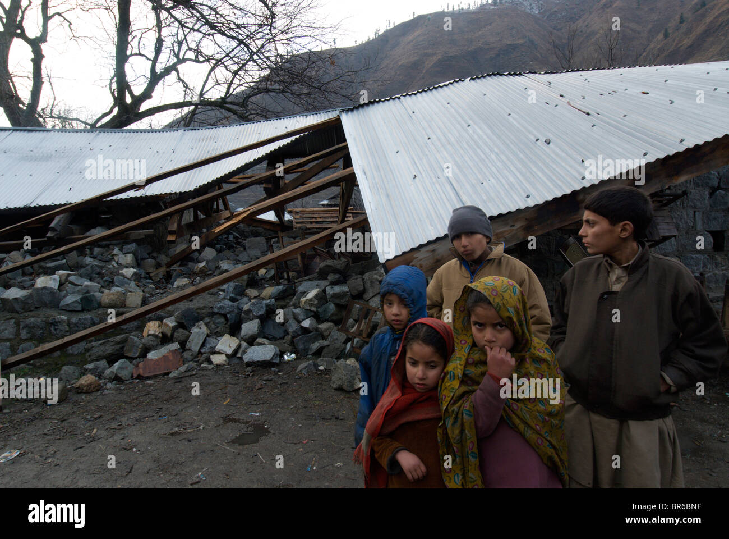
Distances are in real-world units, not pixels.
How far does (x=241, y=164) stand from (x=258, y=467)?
6.37 m

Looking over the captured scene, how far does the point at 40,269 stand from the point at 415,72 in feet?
154

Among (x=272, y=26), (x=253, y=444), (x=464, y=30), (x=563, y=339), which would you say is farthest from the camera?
(x=464, y=30)

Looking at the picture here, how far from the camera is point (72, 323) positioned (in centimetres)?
632

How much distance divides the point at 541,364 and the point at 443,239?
1.82 metres

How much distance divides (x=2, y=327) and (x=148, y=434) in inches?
152

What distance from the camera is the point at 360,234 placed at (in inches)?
238

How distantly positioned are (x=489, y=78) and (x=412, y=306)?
5.77 m

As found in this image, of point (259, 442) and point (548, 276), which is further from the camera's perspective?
point (548, 276)

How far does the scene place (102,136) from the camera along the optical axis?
11172 millimetres

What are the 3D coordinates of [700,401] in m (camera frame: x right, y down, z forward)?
(3.38, 1.32, 4.29)

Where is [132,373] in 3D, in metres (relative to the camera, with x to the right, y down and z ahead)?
(-2.89, 1.29, 5.30)

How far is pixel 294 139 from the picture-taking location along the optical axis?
26.4 feet

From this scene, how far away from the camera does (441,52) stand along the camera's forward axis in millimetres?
49281

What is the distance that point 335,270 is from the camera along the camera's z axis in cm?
702

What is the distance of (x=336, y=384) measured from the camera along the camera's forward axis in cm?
475

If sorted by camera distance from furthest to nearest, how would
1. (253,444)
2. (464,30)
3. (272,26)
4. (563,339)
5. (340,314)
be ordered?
(464,30) > (272,26) > (340,314) > (253,444) > (563,339)

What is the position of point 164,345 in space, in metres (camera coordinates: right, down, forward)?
(-2.75, 1.04, 5.84)

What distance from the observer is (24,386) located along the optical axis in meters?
4.97

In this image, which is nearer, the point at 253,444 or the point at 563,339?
the point at 563,339

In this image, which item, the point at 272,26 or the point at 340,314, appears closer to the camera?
the point at 340,314

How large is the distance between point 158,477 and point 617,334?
3378mm

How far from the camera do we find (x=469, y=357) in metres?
1.65
